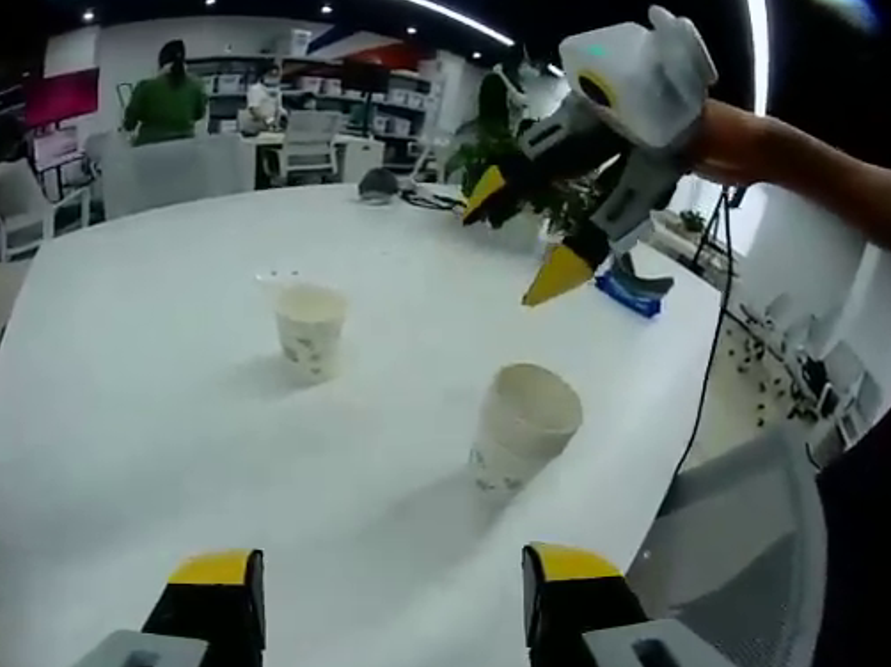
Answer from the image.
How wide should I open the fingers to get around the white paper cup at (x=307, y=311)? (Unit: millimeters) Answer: 61 mm
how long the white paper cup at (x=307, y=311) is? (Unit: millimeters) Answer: 98 mm
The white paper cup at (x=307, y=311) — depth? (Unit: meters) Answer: 0.359 m
